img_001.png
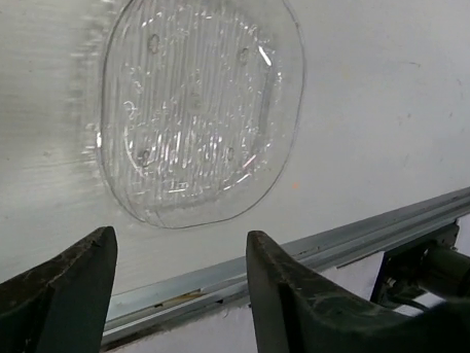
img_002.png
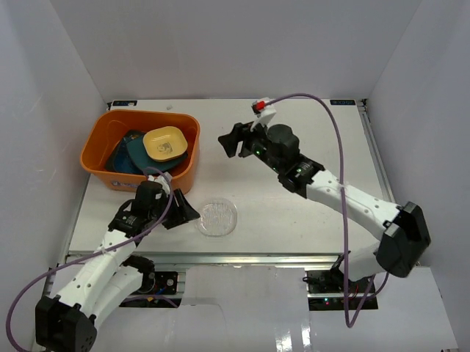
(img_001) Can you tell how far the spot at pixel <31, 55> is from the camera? 17.3 cm
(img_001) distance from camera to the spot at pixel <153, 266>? 25.8 cm
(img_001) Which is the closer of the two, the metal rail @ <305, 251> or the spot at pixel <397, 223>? the metal rail @ <305, 251>
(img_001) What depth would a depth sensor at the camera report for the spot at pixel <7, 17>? 16.4 cm
